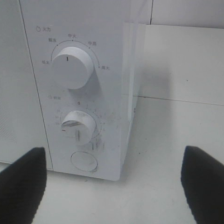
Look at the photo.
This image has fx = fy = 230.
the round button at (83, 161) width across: 1.4in
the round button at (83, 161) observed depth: 11.9in
